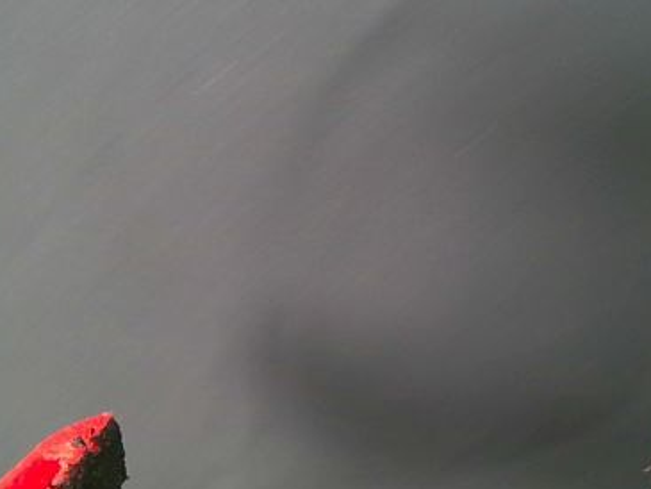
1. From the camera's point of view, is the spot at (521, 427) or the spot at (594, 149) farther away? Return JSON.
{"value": "spot at (521, 427)"}
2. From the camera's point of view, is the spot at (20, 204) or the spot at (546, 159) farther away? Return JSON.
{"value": "spot at (20, 204)"}
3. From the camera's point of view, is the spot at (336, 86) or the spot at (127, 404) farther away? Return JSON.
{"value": "spot at (127, 404)"}
